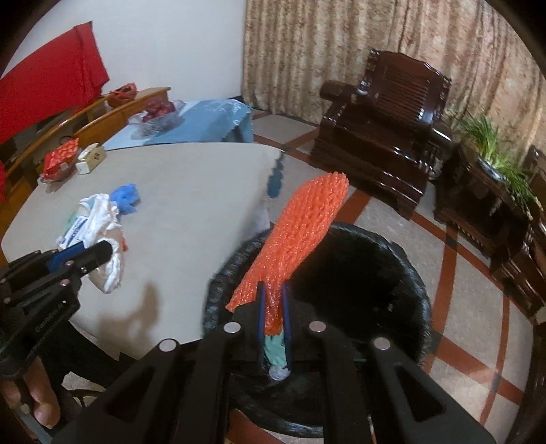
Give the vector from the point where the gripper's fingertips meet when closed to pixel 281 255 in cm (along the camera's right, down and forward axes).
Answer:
(0.4, -2.2, 0.4)

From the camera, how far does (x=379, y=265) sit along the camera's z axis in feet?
1.07

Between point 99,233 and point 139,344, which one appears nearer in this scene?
point 99,233

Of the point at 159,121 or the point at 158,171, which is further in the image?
the point at 159,121

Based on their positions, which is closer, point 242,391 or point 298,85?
point 242,391

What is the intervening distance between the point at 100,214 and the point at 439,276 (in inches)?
51.36

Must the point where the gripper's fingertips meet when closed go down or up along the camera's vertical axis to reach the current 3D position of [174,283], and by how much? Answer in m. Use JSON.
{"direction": "down", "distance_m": 0.046}

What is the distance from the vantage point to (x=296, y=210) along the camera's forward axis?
0.15 m

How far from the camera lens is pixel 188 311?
278mm

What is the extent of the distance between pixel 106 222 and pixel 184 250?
22.6cm

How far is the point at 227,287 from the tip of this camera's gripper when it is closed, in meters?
0.17

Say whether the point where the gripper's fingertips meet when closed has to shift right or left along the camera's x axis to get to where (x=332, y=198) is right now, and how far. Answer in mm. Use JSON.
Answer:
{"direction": "right", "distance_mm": 41}

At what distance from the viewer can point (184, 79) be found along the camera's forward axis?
1.57 meters

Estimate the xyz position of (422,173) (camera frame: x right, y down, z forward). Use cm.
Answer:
(83.3, -32.7, 91.7)

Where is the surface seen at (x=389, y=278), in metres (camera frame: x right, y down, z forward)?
(0.197, 0.077, 0.312)

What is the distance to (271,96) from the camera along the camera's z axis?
2.06m

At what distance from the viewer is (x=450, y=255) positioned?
953 mm

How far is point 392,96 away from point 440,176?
0.80 m

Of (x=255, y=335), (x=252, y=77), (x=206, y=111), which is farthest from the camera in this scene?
(x=252, y=77)

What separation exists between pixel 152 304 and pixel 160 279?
0.05 metres

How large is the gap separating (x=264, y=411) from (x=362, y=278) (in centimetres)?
28.0

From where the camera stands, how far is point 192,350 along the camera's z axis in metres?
0.07

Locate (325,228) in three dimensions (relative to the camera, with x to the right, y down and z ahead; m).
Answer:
(0.034, -0.003, 0.136)

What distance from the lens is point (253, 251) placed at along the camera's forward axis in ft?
1.04

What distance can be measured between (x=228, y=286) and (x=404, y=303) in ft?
0.92

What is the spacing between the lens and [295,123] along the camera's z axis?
79.17 inches

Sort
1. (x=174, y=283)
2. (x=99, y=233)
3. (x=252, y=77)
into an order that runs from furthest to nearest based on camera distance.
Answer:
1. (x=252, y=77)
2. (x=174, y=283)
3. (x=99, y=233)
